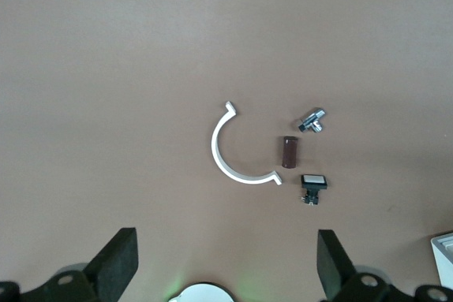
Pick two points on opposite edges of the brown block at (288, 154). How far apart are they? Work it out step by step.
Actual span ≈ 6.5 cm
Endpoints: (288, 168), (290, 137)
Span in the image = √((290 − 288)² + (168 − 137)²) = 31 px
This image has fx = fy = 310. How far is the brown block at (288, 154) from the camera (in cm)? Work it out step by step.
Distance = focal length × actual span / span in the image = 310 × 6.5 / 31 = 65.0 cm
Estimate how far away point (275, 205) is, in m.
0.670
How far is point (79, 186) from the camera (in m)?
0.697
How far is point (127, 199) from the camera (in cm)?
69.6
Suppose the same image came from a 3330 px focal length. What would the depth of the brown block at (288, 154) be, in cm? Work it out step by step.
Distance = focal length × actual span / span in the image = 3330 × 6.5 / 31 = 698.2 cm
